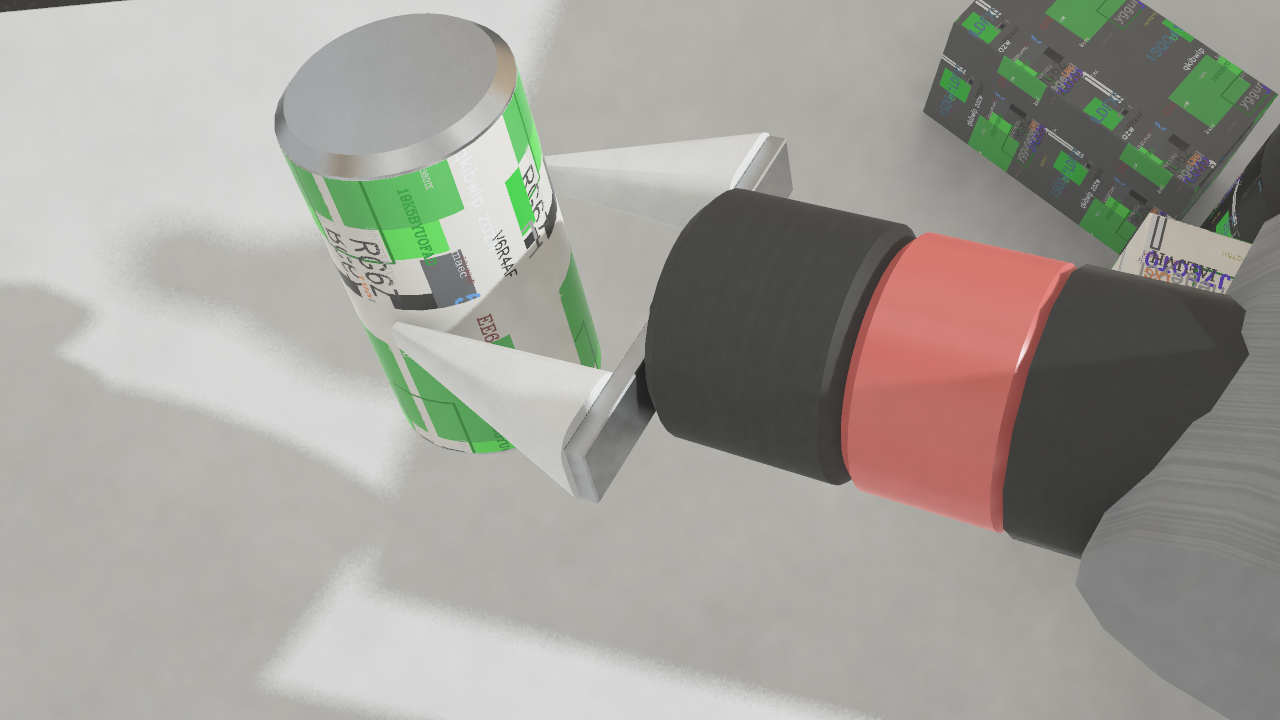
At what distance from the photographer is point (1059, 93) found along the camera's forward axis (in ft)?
2.141

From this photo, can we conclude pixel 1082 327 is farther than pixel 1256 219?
No

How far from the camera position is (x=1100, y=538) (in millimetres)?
326

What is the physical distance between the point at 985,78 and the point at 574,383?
0.370 meters

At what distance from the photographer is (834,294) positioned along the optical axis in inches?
14.09

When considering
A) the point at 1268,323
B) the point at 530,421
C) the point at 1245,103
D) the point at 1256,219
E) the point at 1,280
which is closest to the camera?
the point at 1268,323

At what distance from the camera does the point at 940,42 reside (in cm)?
75.2

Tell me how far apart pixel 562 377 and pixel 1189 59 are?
1.319 ft

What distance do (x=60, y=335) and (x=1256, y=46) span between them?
0.590m

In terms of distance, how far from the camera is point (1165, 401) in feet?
1.061

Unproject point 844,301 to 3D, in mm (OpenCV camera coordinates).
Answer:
(48, -14, 356)

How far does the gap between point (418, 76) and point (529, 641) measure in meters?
0.308

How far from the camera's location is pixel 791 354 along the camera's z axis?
36.0 cm

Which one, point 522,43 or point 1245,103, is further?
point 522,43

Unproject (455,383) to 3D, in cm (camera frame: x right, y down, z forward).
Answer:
(-4.9, 0.6, 40.1)

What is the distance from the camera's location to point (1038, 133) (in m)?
0.682

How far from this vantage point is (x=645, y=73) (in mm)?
743

